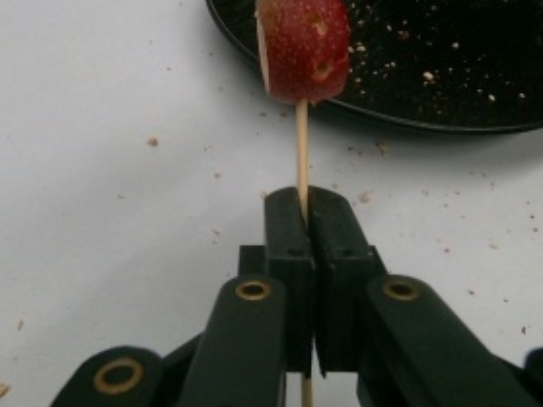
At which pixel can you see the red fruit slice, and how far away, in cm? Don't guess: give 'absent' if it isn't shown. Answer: (304, 37), 8.0 centimetres
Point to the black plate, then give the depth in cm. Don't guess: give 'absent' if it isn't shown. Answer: (477, 53), 21.3 centimetres
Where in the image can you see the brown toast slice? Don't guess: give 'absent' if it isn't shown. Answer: absent
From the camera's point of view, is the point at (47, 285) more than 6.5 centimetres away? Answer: Yes.
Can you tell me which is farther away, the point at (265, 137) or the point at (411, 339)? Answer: The point at (265, 137).
